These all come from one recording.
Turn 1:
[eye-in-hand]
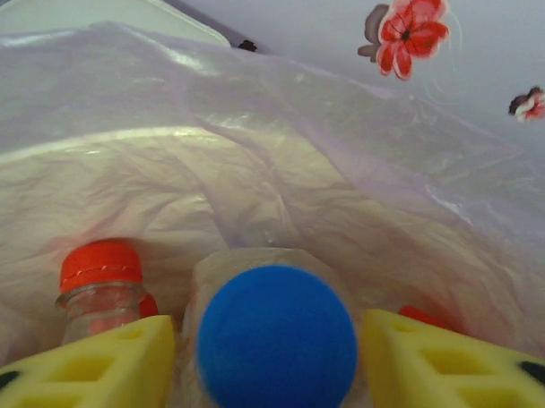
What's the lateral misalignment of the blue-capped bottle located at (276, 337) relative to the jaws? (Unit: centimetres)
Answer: 0.2 right
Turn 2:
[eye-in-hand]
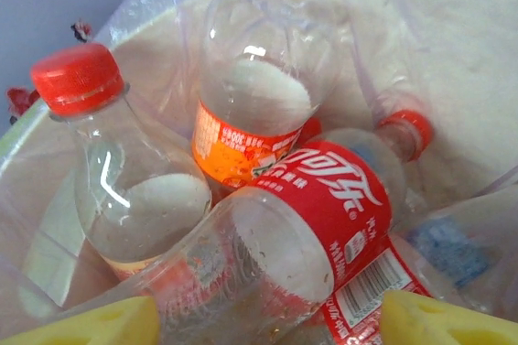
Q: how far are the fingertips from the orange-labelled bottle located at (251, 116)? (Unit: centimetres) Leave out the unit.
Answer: 9.5
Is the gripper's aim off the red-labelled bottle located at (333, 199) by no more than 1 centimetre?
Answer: No
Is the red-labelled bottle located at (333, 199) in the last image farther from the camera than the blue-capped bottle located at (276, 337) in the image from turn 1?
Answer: Yes
